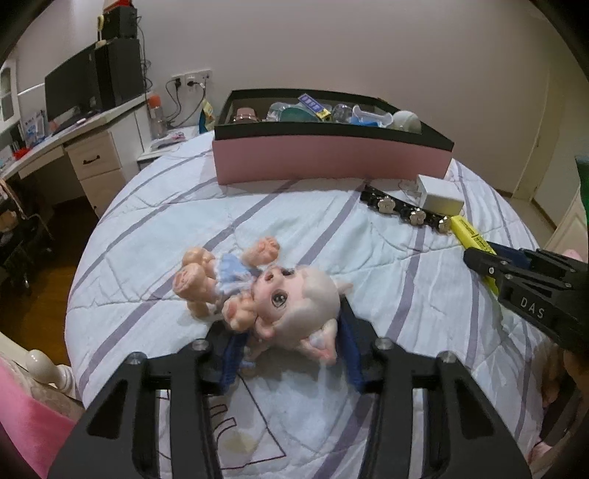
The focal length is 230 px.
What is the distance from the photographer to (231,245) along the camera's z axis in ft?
0.482

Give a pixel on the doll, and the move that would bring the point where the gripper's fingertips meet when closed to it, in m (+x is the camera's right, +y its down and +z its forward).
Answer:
(279, 294), offset (-0.003, -0.014, -0.042)

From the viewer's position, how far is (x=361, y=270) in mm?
137

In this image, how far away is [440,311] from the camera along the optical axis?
11.5cm

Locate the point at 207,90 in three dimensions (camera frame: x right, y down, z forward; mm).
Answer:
(-452, -845, 992)

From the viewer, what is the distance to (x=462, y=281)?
0.432 feet

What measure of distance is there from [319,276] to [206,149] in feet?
0.789

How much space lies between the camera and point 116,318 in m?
0.100

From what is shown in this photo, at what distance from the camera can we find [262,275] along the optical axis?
0.093 m

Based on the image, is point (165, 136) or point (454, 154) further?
point (454, 154)

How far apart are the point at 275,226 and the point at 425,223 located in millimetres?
133

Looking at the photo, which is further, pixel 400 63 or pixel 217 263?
pixel 400 63

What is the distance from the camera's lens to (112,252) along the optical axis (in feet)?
0.439

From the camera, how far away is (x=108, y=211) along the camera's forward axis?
17.3 cm

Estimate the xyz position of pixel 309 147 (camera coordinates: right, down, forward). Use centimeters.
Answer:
(1.8, -8.6, 19.2)

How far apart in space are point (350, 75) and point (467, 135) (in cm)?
118.4

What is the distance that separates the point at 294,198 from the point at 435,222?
0.127 metres

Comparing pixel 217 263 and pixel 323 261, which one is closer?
pixel 217 263
